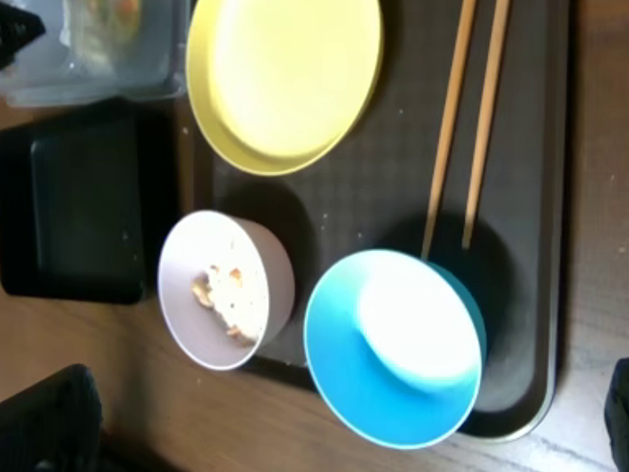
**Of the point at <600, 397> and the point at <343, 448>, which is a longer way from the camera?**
the point at <343, 448>

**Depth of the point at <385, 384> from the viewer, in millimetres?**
roughly 364 mm

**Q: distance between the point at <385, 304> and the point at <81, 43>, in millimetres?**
roughly 294 mm

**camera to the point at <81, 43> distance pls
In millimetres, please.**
roughly 398 mm

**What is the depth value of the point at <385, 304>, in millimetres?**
roughly 357 mm

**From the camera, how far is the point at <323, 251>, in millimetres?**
roughly 395 mm

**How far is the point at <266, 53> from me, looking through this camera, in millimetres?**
roughly 409 mm

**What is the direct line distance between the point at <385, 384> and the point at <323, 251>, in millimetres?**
roughly 103 mm

